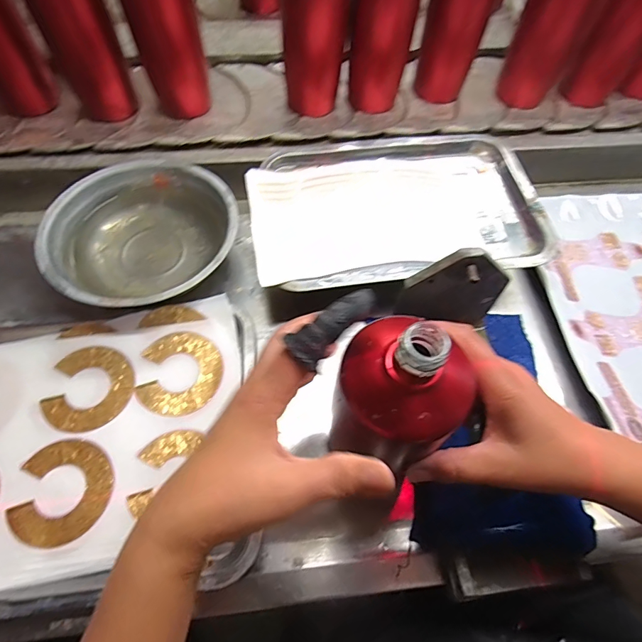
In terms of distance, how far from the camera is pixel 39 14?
0.474 meters

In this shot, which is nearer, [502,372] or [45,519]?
[502,372]

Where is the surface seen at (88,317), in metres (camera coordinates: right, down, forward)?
(-0.239, -0.004, 0.425)

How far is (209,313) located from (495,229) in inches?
12.77

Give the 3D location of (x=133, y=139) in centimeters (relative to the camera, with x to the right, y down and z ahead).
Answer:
(-24.5, -23.8, 54.2)

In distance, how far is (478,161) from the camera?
515mm

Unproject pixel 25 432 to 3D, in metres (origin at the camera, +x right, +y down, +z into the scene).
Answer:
(-0.267, 0.100, 0.374)

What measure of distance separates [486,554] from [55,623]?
0.329 m

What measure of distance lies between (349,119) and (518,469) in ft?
1.666

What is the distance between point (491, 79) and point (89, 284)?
62.3 centimetres

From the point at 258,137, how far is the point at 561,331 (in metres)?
0.444

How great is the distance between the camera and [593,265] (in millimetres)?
501

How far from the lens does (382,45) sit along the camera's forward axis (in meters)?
0.538

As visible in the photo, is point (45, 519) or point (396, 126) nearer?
point (45, 519)

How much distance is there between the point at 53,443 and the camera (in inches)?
14.54

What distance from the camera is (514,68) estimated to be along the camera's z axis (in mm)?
599

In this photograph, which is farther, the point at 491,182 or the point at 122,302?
the point at 491,182

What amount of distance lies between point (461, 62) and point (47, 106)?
0.582 meters

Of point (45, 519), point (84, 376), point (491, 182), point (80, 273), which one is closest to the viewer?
point (45, 519)

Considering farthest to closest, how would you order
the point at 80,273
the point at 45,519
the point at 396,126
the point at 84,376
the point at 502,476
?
the point at 396,126
the point at 80,273
the point at 84,376
the point at 45,519
the point at 502,476

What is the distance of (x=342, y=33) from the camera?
53.5cm

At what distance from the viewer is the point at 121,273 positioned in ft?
1.520

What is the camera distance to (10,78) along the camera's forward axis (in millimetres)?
526
